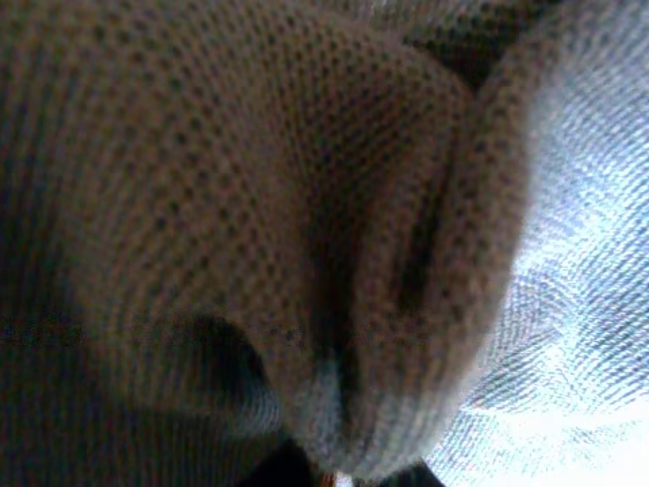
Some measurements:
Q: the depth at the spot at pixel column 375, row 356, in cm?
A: 6.8
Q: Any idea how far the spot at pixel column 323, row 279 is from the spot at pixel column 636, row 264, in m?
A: 0.067
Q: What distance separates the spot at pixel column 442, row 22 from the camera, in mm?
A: 71
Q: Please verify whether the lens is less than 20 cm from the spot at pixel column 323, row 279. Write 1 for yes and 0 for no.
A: 1
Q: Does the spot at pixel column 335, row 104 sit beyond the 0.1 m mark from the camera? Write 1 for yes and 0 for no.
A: 0
